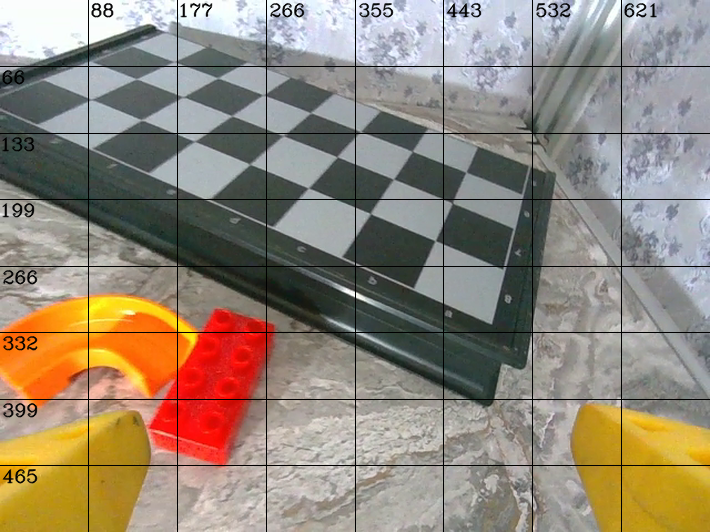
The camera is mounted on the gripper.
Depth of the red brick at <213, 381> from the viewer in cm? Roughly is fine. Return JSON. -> {"estimate_cm": 19}
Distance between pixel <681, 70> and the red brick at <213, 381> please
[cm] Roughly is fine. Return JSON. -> {"estimate_cm": 44}
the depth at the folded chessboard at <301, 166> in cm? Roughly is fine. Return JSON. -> {"estimate_cm": 27}
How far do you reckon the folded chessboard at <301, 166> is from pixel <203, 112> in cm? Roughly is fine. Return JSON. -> {"estimate_cm": 8}
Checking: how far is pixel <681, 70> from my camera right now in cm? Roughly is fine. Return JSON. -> {"estimate_cm": 36}
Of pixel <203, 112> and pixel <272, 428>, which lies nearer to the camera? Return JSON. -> {"estimate": "pixel <272, 428>"}
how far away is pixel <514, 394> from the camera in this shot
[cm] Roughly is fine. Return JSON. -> {"estimate_cm": 23}
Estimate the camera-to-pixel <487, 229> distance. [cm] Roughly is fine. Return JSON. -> {"estimate_cm": 26}
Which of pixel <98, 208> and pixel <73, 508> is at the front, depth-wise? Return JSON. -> {"estimate": "pixel <73, 508>"}
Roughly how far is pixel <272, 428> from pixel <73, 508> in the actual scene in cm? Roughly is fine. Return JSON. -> {"estimate_cm": 13}
